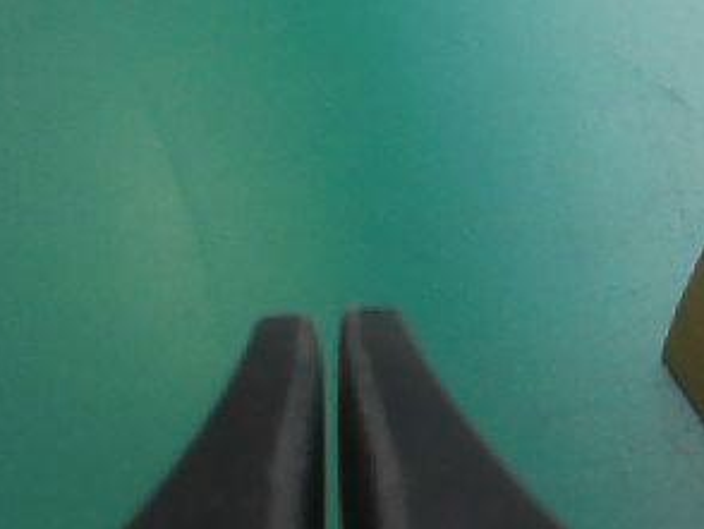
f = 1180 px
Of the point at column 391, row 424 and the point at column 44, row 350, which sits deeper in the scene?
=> the point at column 44, row 350
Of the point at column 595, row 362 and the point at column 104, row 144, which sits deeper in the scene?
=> the point at column 104, row 144
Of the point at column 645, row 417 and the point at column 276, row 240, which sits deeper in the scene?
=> the point at column 276, row 240
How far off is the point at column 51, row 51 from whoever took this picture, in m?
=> ~0.619 metres
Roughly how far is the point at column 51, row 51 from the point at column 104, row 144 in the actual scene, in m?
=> ~0.073 metres
